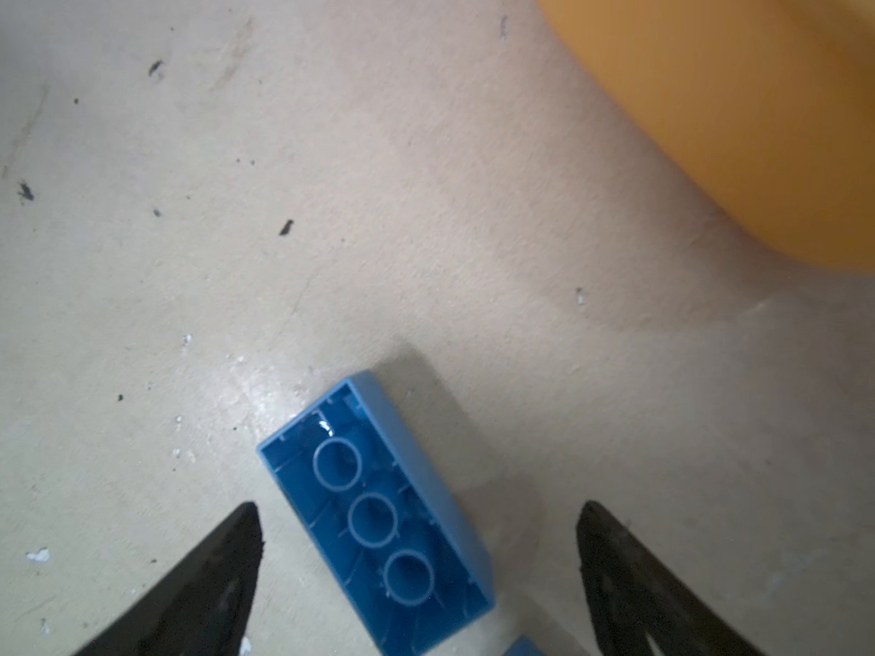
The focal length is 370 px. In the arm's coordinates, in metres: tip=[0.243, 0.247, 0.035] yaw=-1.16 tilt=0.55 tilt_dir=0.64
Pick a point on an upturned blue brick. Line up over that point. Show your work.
Upturned blue brick: at (377, 522)
Where the gripper would land: (416, 530)
Offset right in the image: about -0.010 m
Offset up in the image: about 0.001 m
Image right, in the arm's axes = (cos(yaw), sin(yaw)) = (cos(-1.16), sin(-1.16)) = (0.399, -0.917)
Image up, in the arm's axes = (-sin(yaw), cos(yaw)) = (0.917, 0.399)
Move = offset right * image right + offset up * image up = -0.010 * (0.399, -0.917) + 0.001 * (0.917, 0.399) = (-0.003, 0.010) m
New position = tip + move = (0.243, 0.247) + (-0.003, 0.010) = (0.240, 0.257) m
Length of the move = sqrt((-0.003)^2 + 0.010^2) = 0.010 m
Already lined up (within 0.02 m)? 0.010 < 0.02, so yes
